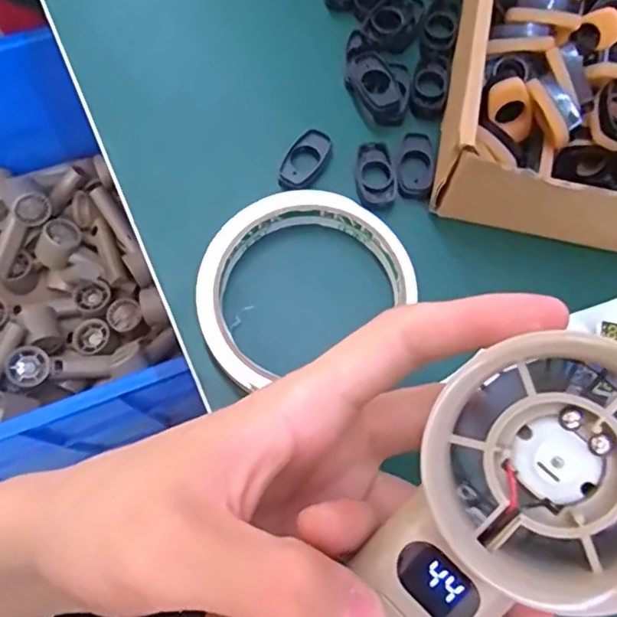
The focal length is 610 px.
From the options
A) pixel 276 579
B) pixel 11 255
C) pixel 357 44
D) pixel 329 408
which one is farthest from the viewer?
pixel 11 255

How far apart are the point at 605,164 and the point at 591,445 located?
0.638 ft

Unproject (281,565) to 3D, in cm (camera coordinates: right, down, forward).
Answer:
(-0.6, 5.6, 13.2)

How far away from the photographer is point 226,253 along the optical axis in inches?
10.41

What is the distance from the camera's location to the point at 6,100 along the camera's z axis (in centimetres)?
81.9

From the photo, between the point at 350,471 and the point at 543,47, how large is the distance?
8.41 inches

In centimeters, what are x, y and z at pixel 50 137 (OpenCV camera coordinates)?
(-38.3, -25.5, 90.5)

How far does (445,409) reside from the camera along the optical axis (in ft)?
0.457

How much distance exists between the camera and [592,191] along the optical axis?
9.18 inches

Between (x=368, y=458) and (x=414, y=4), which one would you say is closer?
(x=368, y=458)

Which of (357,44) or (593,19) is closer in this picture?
(593,19)

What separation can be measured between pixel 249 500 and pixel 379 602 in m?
0.040

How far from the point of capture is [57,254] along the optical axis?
0.900 metres

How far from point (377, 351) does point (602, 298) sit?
15.6cm

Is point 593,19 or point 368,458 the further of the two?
point 593,19

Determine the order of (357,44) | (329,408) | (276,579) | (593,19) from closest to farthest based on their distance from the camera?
(276,579) < (329,408) < (593,19) < (357,44)

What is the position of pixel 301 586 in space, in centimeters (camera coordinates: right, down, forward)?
(-0.1, 5.9, 13.0)

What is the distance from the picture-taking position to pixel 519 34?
0.920ft

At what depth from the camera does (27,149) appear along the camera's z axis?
2.987 feet

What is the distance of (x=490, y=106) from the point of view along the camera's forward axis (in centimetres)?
27.6

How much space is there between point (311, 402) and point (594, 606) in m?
0.079

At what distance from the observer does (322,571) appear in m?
0.135

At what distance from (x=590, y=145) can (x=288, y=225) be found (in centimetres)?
14.2
